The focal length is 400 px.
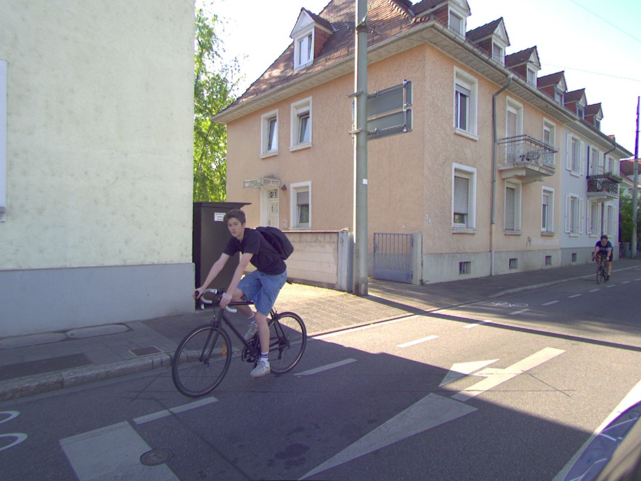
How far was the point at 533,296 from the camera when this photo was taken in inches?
432

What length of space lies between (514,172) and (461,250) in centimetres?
445

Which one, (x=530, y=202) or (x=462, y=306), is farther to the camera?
(x=530, y=202)

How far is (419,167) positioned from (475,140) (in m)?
3.39

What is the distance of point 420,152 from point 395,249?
2988 millimetres

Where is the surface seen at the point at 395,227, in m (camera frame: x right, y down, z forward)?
(2.42, -0.42, 13.15)

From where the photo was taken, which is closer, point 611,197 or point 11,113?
point 11,113

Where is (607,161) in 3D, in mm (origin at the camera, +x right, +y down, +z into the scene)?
(18360, -4856, 26838)

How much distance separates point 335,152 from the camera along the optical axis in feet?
49.1

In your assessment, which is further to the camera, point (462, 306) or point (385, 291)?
point (385, 291)

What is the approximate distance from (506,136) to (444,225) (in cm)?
541

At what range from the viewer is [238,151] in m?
19.8

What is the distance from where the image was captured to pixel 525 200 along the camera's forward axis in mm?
17724

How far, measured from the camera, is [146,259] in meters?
6.52

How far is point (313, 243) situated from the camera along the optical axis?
35.7 feet

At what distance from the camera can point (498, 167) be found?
15847 millimetres

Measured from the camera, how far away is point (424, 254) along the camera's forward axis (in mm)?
12322

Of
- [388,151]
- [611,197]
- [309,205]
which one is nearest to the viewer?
[388,151]

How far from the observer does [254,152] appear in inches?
742

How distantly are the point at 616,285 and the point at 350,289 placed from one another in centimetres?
960

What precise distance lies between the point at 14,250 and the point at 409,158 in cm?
1061

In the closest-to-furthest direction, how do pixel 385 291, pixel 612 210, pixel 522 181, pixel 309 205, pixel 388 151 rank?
1. pixel 385 291
2. pixel 388 151
3. pixel 309 205
4. pixel 522 181
5. pixel 612 210

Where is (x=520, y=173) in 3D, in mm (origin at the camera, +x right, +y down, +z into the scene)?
(8319, -2707, 17259)
